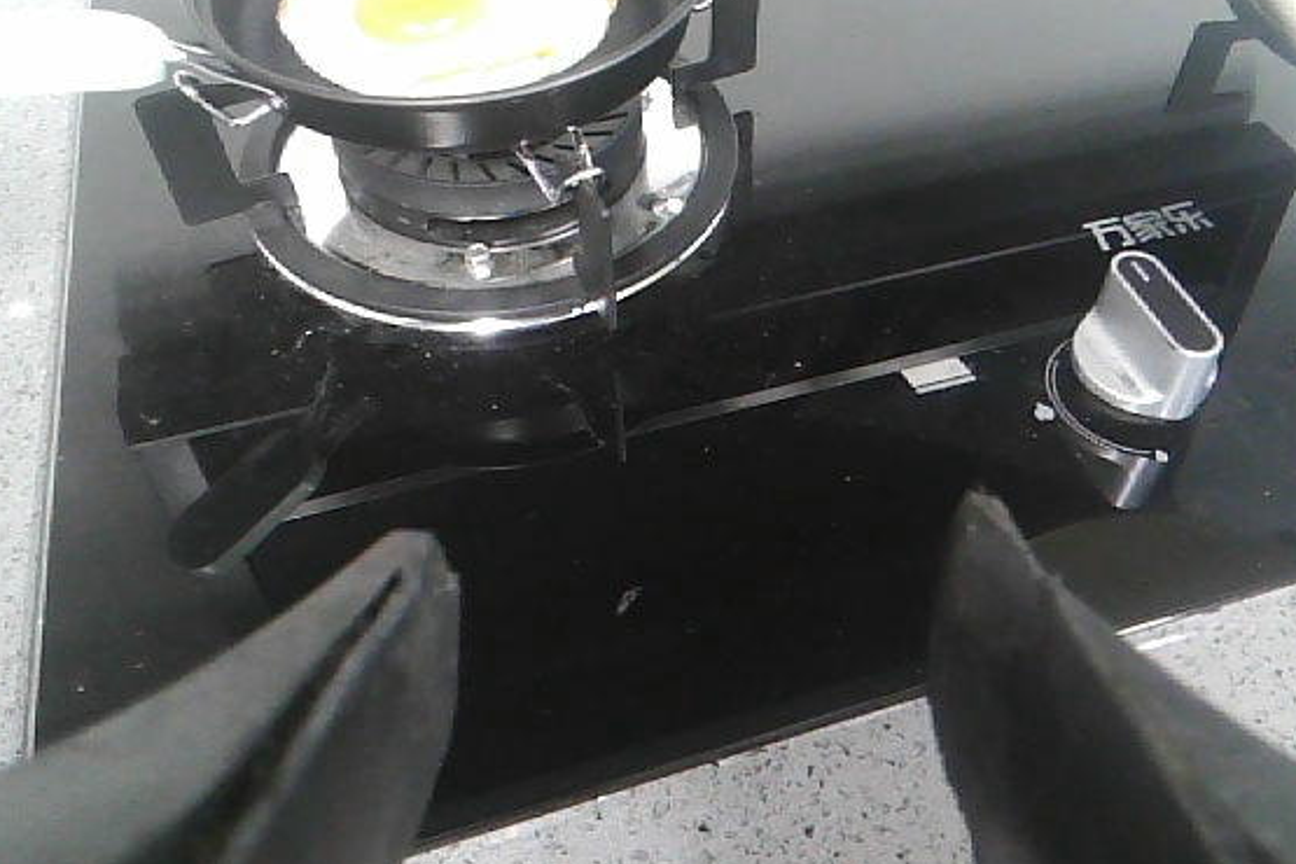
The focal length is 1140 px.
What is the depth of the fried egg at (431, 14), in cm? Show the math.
True size ≈ 10.6 cm
Edges: (281, 26), (614, 0)
Size in the image = sqrt((614 - 281)^2 + (26 - 0)^2) = 334 px
Distance from the camera = focal length * true size / size in the image = 1140 * 10.6 / 334 = 36.2 cm
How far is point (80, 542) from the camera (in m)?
0.315
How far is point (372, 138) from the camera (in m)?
0.326
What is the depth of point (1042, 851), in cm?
8.9
